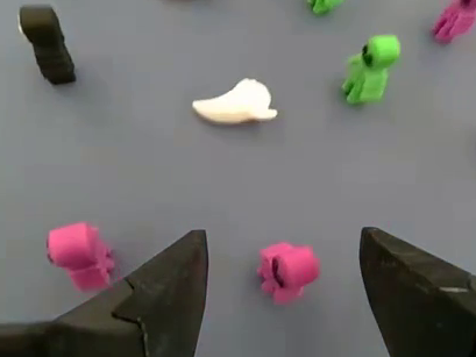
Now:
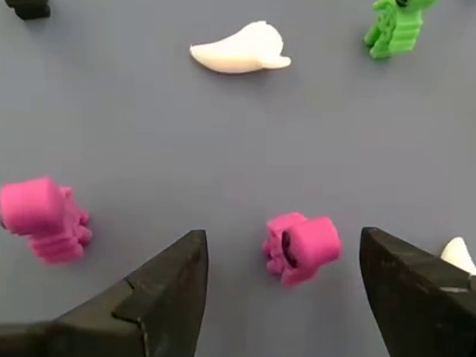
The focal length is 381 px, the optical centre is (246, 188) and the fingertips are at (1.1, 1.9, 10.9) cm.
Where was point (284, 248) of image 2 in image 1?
[274, 271]
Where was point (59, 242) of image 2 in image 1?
[92, 272]
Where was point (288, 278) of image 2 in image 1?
[278, 297]
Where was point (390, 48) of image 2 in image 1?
[361, 98]
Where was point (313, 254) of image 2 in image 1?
[298, 275]
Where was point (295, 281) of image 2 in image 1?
[284, 300]
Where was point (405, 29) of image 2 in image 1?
[373, 83]
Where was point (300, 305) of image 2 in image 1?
[290, 320]
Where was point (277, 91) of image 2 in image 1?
[268, 137]
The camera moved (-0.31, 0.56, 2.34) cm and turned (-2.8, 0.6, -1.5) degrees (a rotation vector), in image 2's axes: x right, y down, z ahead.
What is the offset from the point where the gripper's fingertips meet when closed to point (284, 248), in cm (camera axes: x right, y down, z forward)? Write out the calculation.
Same point in image 1: (274, 271)
Lens distortion: small
Without the rotation = (274, 271) rotated by (2.8, -0.6, 1.5) degrees = (268, 252)
Shift in x = 268 - 284 = -16 px
Pixels from centre = 268 - 246 = 22 px
Depth = (focal length * move right - pixels from centre * move ahead) / shift = (381 * (-0.31) - 22 * 2.34) / (-16) = (-118.11 - 51.48) / (-16) = -169.59 / (-16) = 10.6 cm
Right of the camera = (x - centre x) * depth / focal length = (284 - 246) * 10.6 / 381 = 1.1 cm
Down from the camera = (y - centre y) * depth / focal length = (248 - 188) * 10.6 / 381 = 1.7 cm
From the fingertips = (right, down, depth) - fingertips = (1.1, 1.7, 10.6) - (1.1, 1.9, 10.9) = (0.0, -0.2, -0.3) cm
Would closing now pinch that exact spot? yes
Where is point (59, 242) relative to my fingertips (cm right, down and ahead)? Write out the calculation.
Same point in image 1: (92, 272)
Lens distortion: small
Without the rotation = (92, 272) rotated by (2.8, -0.6, 1.5) degrees = (87, 249)
Shift in x = 87 - 59 = 28 px
Pixels from centre = 87 - 246 = -159 px
Depth = (focal length * move right - pixels from centre * move ahead) / shift = (381 * (-0.31) - (-159) * 2.34) / 28 = (-118.11 - (-372.06)) / 28 = 253.95 / 28 = 9.1 cm
Right of the camera = (x - centre x) * depth / focal length = (59 - 246) * 9.1 / 381 = -4.5 cm
Down from the camera = (y - centre y) * depth / focal length = (242 - 188) * 9.1 / 381 = 1.3 cm
From the fingertips = (right, down, depth) - fingertips = (-4.5, 1.3, 9.1) - (1.1, 1.9, 10.9) = (-5.6, -0.6, -1.8) cm
Would closing now pinch that exact spot? no
